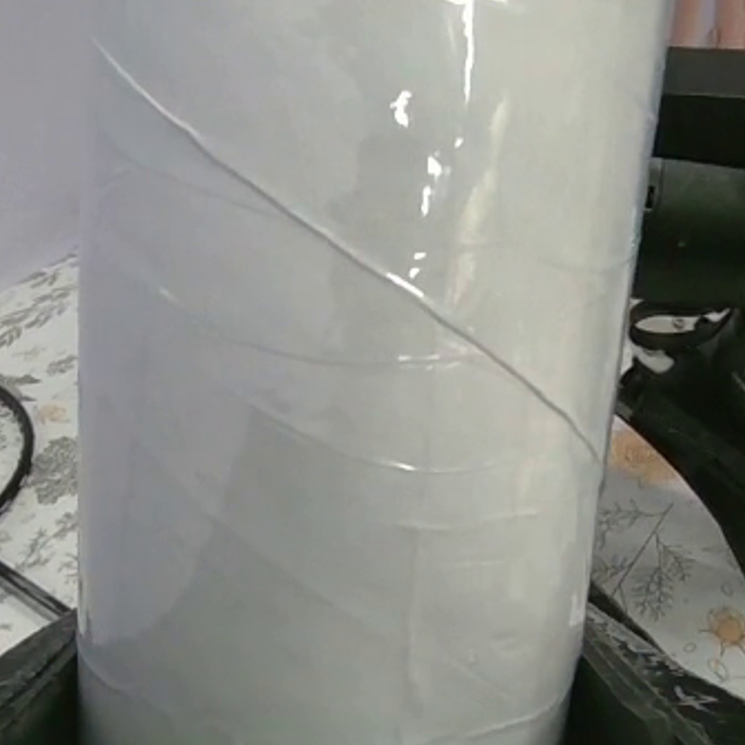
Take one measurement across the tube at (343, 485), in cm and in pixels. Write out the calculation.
Real size ≈ 5.2 cm
Edge pixels: (83, 485), (599, 485)
Size in pixels = 599 - 83 = 516 px
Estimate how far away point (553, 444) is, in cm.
9.1
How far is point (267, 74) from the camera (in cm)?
7.6
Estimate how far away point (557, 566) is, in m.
0.097
